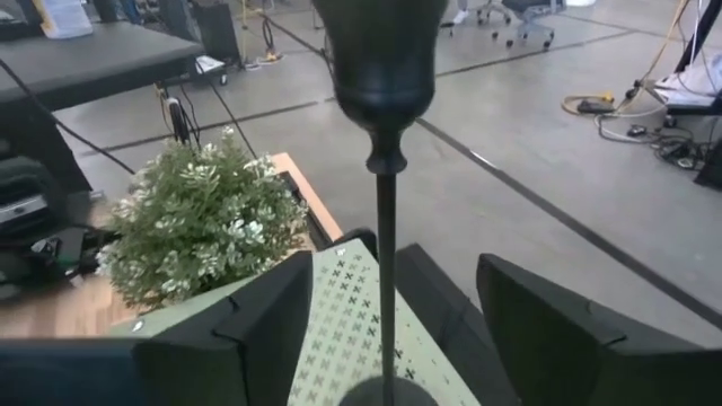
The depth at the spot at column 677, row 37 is 3.3 m.
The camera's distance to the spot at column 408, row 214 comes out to 1.9 m.
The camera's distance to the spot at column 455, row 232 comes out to 1.8 m.
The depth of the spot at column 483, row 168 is 2.2 m.
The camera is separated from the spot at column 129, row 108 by 3.0 m.
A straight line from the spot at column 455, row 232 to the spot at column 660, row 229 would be 1.0 m long.
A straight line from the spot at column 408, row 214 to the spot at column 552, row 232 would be 0.7 m long.
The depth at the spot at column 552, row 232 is 1.7 m.
